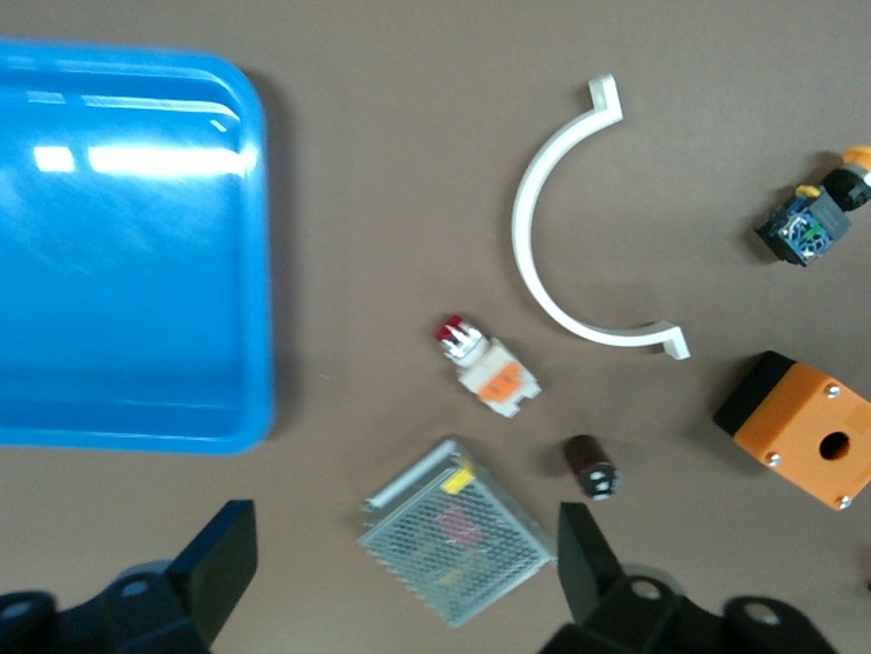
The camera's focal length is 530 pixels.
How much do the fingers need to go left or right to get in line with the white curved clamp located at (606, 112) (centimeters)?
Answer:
Right 11.5 cm.
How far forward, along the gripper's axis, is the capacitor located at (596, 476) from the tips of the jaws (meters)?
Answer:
0.200 m.
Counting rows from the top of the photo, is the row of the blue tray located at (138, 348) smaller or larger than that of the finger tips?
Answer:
Smaller.
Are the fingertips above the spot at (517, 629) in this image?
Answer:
Yes.
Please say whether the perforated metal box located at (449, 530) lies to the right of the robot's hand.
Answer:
Yes.
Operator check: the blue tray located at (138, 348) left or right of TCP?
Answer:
Left.
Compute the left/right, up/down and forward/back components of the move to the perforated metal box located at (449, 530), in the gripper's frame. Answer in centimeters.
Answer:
Right 1.7 cm, then down 10.3 cm, then forward 21.6 cm.
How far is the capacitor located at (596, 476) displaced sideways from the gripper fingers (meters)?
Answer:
Right 0.120 m.
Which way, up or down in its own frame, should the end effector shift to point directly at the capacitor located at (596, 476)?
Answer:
Down.
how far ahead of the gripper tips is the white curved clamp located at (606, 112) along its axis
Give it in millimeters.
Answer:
183 mm.
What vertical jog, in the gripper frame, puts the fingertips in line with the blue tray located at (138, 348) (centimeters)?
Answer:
Up 3.1 cm.
